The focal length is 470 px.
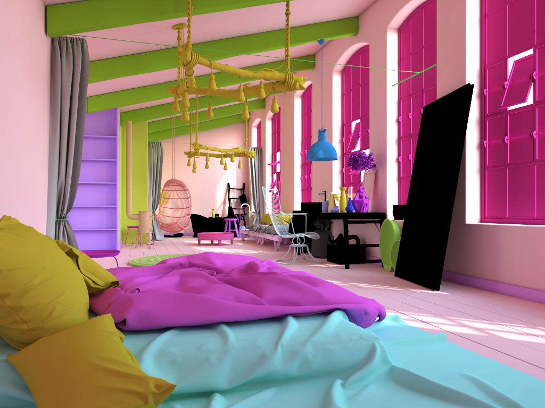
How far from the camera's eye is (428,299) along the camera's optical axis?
449 centimetres

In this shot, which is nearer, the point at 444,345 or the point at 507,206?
the point at 444,345

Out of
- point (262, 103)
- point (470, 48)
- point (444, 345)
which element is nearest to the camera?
point (444, 345)

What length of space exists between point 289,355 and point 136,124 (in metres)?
10.5

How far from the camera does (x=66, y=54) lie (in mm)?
5168

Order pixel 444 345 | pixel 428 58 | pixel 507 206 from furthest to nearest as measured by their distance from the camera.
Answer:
pixel 428 58 → pixel 507 206 → pixel 444 345

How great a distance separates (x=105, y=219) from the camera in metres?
9.74

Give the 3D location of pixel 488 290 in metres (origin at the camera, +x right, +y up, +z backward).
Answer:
(2.27, -0.85, -4.97)

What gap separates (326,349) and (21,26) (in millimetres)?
3501

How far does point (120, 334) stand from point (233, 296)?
0.72m

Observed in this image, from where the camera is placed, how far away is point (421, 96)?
654 centimetres

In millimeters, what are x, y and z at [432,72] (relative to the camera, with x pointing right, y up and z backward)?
(2143, 1838, -6324)

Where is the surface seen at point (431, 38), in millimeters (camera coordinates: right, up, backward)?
(2139, 2298, -6335)

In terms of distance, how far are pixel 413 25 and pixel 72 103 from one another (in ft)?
15.6

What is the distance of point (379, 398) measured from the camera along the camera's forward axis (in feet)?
7.03

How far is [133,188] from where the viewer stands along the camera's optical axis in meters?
11.8

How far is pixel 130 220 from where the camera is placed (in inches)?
463

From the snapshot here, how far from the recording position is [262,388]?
2.26 metres

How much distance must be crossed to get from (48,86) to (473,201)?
4.84 m

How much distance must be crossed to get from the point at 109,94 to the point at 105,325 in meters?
7.57

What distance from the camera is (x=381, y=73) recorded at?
7193 mm

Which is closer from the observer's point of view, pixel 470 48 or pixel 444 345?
pixel 444 345

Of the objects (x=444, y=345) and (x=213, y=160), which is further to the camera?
(x=213, y=160)
